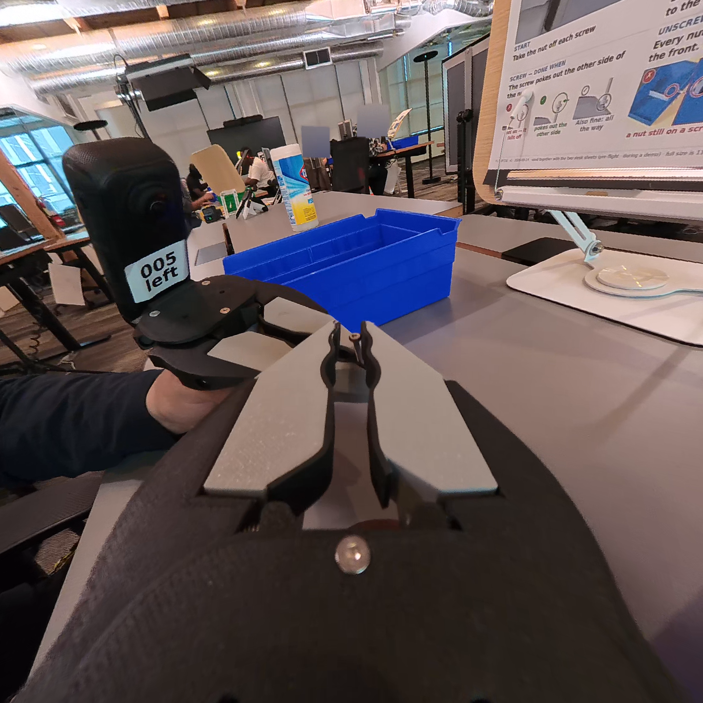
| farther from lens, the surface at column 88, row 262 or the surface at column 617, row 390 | The surface at column 88, row 262. |
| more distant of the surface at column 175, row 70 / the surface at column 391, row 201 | The surface at column 175, row 70. |
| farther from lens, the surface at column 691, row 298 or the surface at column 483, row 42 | The surface at column 483, row 42. |
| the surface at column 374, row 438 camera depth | 75 mm. |
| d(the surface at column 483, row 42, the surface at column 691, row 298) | 914 mm. |
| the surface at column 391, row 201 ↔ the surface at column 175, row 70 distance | 1122 mm. |
